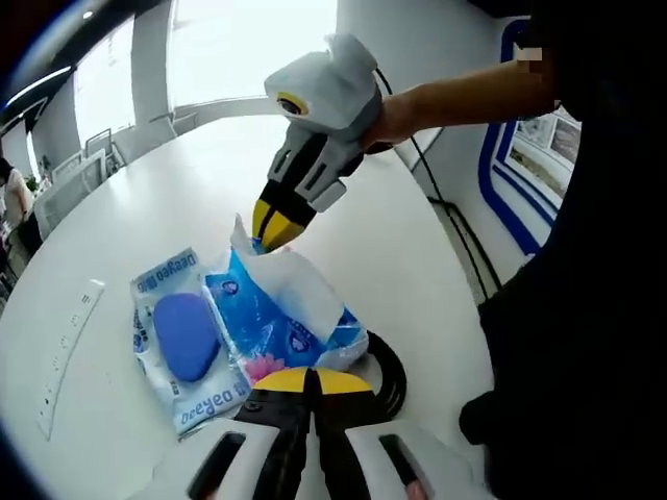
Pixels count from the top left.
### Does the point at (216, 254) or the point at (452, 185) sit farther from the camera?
point at (452, 185)

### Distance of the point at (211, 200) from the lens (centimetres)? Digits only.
40.9

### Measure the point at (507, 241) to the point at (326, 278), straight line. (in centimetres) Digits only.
191.2

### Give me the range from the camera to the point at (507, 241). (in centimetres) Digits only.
137.5

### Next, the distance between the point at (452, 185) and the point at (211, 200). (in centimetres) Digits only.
226.3

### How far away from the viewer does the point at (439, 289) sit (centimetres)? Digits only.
28.5

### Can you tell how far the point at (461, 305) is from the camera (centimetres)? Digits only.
26.7

